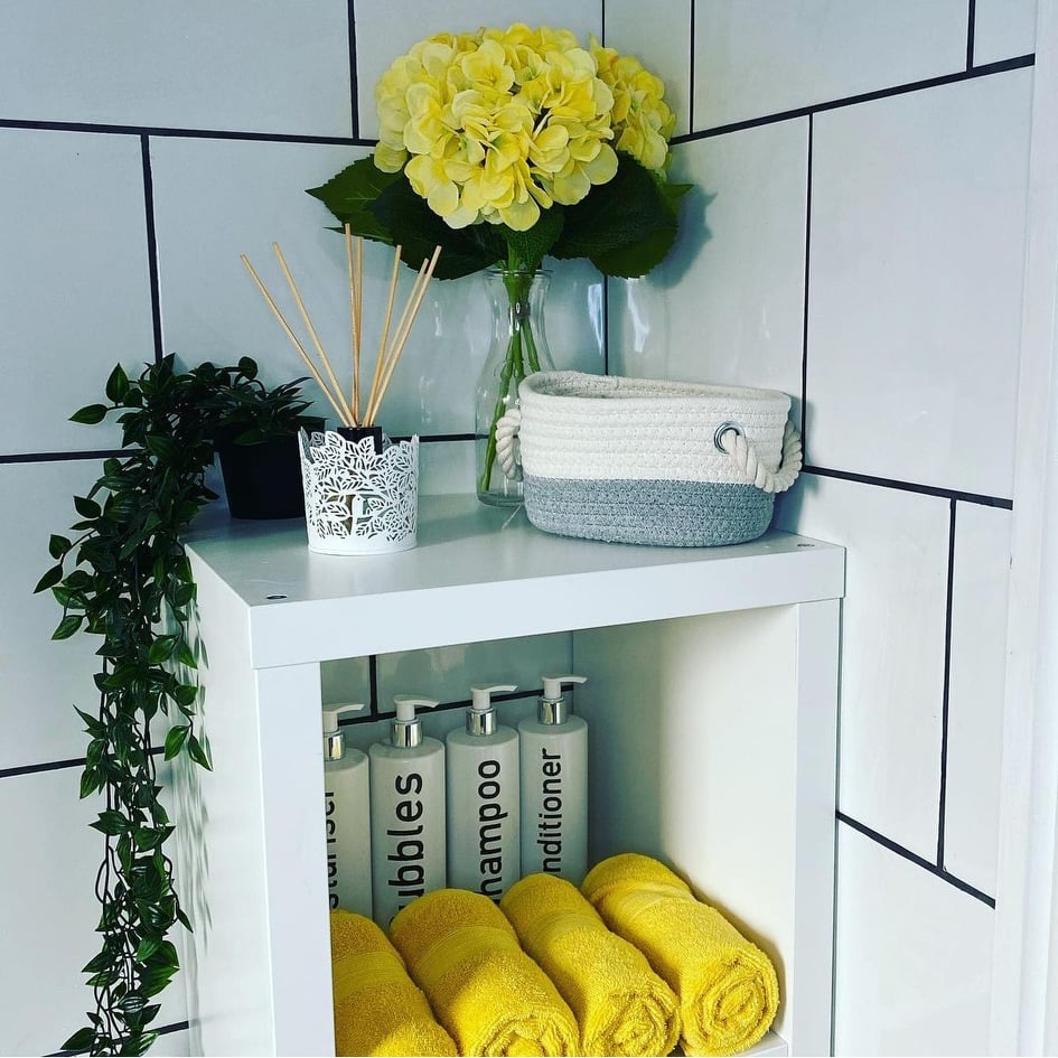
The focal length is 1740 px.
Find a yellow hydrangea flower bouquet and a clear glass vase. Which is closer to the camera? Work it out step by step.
Yellow hydrangea flower bouquet: at (514, 164), depth ~ 137.9 cm
Clear glass vase: at (508, 371), depth ~ 152.2 cm
Comparison: 137.9 < 152.2
Closer to the camera: yellow hydrangea flower bouquet
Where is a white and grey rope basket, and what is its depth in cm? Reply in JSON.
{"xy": [648, 458], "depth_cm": 133.7}
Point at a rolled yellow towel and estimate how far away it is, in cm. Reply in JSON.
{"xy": [481, 976], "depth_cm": 134.6}
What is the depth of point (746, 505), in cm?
134.5
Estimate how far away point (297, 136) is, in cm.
151.7
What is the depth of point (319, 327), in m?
1.55
